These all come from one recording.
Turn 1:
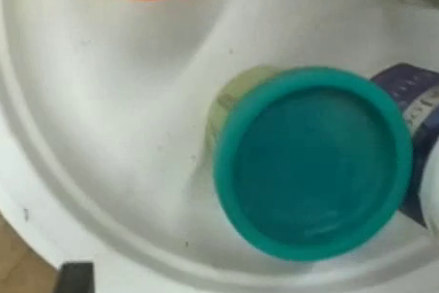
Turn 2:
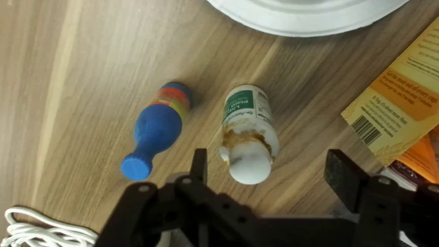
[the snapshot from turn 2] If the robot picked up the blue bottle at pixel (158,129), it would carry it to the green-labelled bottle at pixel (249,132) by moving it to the right in the frame.
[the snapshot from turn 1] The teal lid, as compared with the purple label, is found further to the left in the image.
